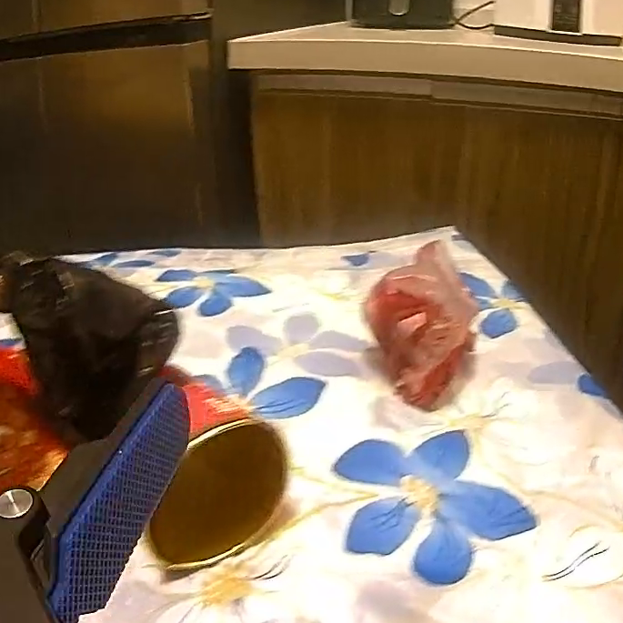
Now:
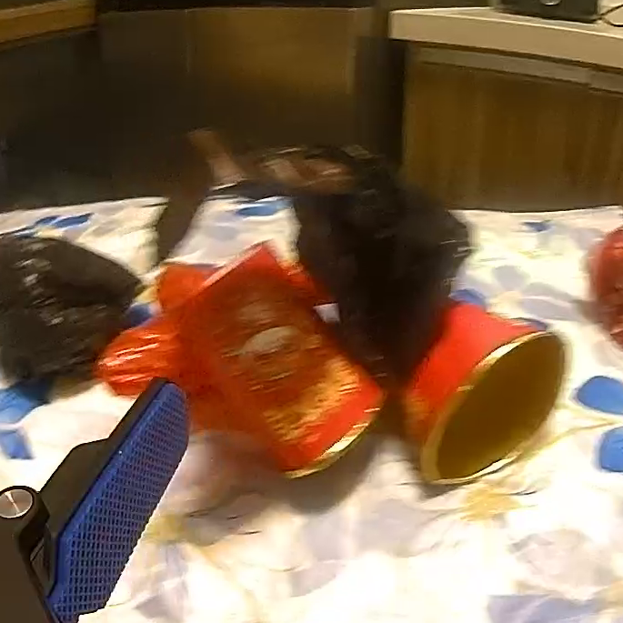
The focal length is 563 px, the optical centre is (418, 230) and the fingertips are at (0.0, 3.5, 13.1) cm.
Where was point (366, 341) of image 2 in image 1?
[78, 434]
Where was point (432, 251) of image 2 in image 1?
[121, 342]
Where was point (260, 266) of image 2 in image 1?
out of view
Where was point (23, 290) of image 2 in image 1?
out of view
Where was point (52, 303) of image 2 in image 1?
out of view
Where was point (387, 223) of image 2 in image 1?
[67, 324]
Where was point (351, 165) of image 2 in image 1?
[14, 273]
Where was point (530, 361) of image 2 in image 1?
[236, 450]
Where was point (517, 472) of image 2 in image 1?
[257, 555]
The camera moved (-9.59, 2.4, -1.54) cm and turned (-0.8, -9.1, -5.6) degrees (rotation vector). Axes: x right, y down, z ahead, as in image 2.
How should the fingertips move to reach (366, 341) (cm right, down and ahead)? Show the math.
Match in image 1: (78, 434)
Lens distortion: too large to triangulate
Depth ≈ 23.7 cm
Right of the camera = (x - centre x) × depth / focal length = (366 - 418) × 23.7 / 563 = -2.2 cm
Down from the camera = (y - centre y) × depth / focal length = (341 - 230) × 23.7 / 563 = 4.7 cm
Offset = (right, down, depth) - fingertips = (-2.2, 4.7, 23.7) - (0.0, 3.5, 13.1) = (-2.2, 1.2, 10.6) cm
Is that point where the fingertips would close? no
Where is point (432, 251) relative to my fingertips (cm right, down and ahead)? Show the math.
Match in image 1: (121, 342)
Lens distortion: too large to triangulate
Depth ≈ 23.5 cm
Right of the camera = (x - centre x) × depth / focal length = (432 - 418) × 23.5 / 563 = 0.6 cm
Down from the camera = (y - centre y) × depth / focal length = (251 - 230) × 23.5 / 563 = 0.9 cm
Offset = (right, down, depth) - fingertips = (0.6, 0.9, 23.5) - (0.0, 3.5, 13.1) = (0.6, -2.6, 10.4) cm
Is that point where the fingertips would close? no
